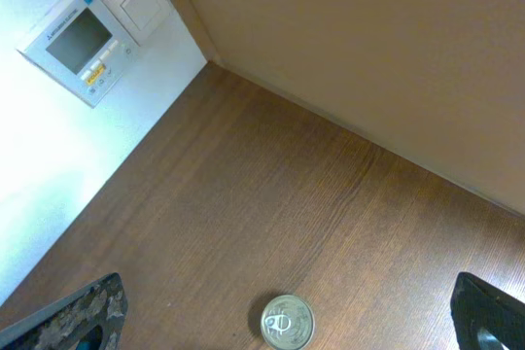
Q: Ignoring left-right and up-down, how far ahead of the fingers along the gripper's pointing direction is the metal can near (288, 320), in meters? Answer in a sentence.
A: Moving straight along its axis, the tool tip reaches the level of the metal can near (288, 320) after 0.246 meters.
